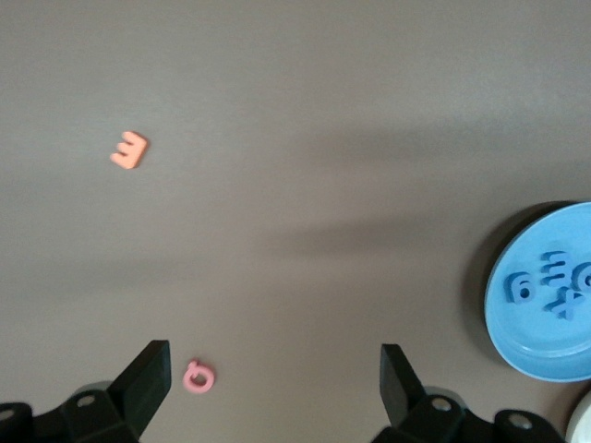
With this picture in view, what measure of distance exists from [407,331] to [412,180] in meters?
0.161

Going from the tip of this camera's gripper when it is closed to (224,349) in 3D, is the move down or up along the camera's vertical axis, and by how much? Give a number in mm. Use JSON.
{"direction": "down", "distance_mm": 69}

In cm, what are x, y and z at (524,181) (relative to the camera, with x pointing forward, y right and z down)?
(34.8, 22.1, -4.3)

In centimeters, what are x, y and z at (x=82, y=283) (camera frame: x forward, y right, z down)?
(36.1, -21.9, 5.9)

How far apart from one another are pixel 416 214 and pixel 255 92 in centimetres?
19.2

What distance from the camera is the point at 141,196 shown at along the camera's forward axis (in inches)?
13.54

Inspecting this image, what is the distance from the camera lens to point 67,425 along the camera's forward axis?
95 millimetres

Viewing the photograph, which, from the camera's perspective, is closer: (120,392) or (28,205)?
(120,392)

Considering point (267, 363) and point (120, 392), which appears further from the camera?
point (267, 363)

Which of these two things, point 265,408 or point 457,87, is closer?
point 457,87

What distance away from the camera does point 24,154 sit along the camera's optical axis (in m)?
0.333

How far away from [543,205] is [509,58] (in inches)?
5.74

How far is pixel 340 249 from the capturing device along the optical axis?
1.177 ft

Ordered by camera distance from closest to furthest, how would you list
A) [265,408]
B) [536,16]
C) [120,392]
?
1. [120,392]
2. [536,16]
3. [265,408]

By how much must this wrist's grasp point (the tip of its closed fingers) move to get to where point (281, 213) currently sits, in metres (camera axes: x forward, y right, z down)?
(0.185, -0.006, -0.074)

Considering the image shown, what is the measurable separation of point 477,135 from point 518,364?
0.234m

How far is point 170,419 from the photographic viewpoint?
1.290ft

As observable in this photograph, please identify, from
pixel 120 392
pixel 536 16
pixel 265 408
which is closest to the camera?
pixel 120 392

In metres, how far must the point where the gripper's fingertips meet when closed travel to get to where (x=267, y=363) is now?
0.236

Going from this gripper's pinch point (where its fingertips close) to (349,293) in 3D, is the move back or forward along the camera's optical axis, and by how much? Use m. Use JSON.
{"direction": "forward", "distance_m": 0.205}

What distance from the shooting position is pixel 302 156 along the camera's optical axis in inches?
13.29

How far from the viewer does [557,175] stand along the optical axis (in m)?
0.348

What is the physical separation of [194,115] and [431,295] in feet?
0.970

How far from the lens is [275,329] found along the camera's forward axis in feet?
1.231

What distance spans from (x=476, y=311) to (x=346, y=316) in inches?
5.48

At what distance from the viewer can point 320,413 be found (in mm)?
397

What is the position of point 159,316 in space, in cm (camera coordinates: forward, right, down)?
(36.9, -14.4, 9.4)
